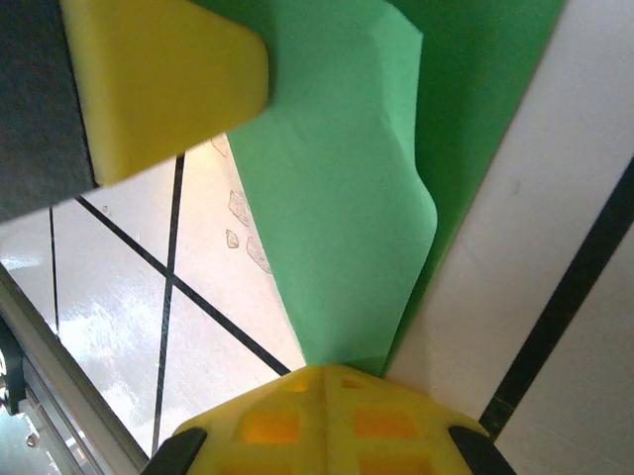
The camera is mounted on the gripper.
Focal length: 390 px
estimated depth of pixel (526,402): 7 cm
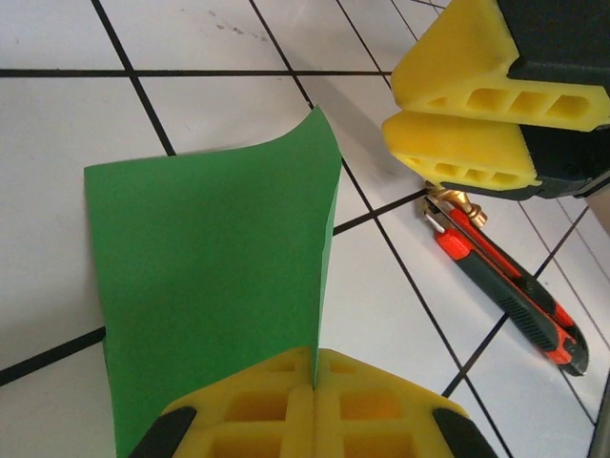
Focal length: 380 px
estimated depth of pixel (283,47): 24 cm
